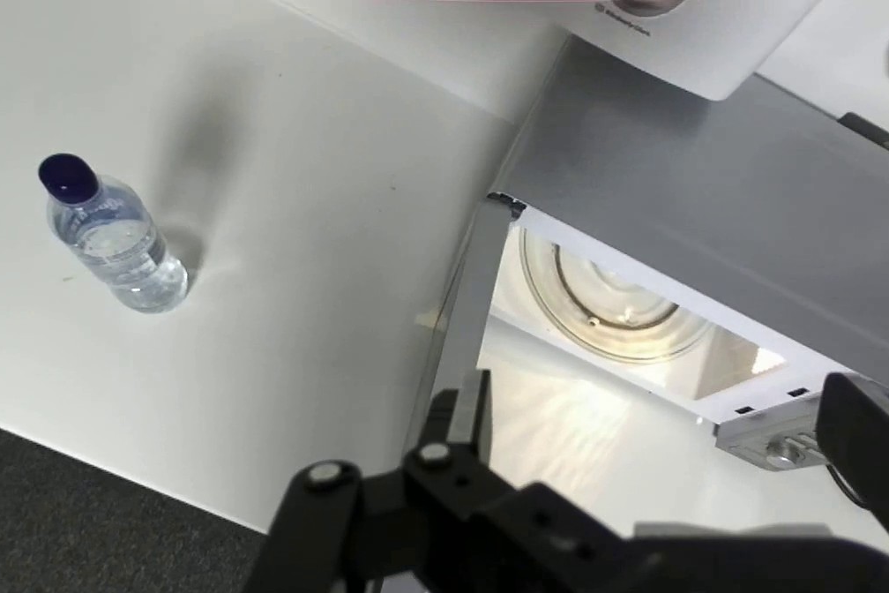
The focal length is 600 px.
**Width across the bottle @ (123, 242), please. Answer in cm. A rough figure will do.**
6 cm.

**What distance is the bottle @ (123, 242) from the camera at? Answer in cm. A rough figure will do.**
49 cm.

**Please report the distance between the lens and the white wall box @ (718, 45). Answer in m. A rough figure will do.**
0.49 m.

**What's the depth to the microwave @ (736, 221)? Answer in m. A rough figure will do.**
0.54 m.

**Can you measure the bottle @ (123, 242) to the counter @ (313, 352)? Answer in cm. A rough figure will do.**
21 cm.

